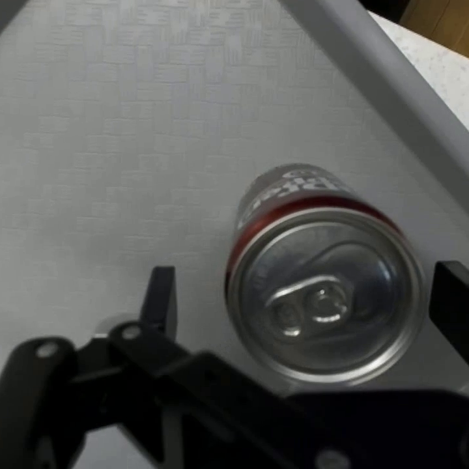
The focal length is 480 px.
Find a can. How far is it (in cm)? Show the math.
Location: (324, 284)
Endpoints: (257, 358), (375, 208)
Size in the image = sqrt((375 - 257)^2 + (358 - 208)^2) = 191 px
Physical size ≈ 6.0 cm
Distance from the camera = focal length * physical size / size in the image = 480 * 6.0 / 191 = 15.1 cm
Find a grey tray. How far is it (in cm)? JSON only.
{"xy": [32, 173], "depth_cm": 25.1}
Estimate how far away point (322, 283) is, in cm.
14.7
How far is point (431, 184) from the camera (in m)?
0.234
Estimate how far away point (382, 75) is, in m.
0.223
